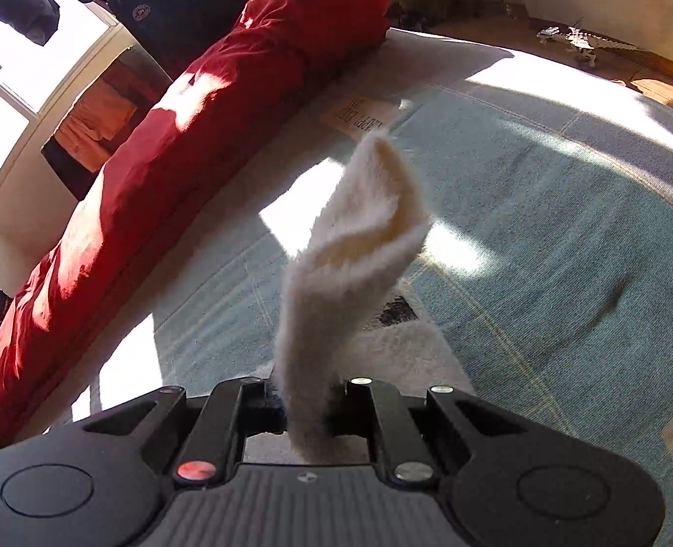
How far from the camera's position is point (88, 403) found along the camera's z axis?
53.1 centimetres

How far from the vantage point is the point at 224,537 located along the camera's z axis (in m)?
0.040

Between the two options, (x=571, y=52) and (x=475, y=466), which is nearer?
(x=475, y=466)

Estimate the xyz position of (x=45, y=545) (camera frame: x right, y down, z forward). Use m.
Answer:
(-0.039, 0.038, 0.027)

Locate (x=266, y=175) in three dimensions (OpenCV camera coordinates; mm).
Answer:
(-107, -152, 550)

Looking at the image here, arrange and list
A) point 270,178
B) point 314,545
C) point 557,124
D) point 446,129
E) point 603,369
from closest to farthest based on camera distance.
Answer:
point 314,545 → point 603,369 → point 557,124 → point 446,129 → point 270,178

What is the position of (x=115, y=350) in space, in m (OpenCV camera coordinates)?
(-0.390, 0.136, 0.557)

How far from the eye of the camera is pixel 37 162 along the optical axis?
65.63 inches

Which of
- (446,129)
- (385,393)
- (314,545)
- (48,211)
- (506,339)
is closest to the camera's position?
(314,545)

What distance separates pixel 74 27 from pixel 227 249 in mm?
2165

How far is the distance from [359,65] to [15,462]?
71.0cm

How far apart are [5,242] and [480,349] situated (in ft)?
9.295

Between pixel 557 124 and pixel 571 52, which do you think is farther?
pixel 571 52

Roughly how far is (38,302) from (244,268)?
25.73 inches

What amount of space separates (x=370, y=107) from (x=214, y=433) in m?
0.520

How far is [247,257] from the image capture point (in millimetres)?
460

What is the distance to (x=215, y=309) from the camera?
1.443 feet

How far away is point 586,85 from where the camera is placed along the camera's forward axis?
12.54 inches

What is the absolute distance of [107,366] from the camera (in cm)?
54.7

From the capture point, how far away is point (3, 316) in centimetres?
130.0

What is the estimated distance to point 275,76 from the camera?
1.825 ft

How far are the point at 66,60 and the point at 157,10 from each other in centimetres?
116.2

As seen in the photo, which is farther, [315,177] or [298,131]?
[298,131]
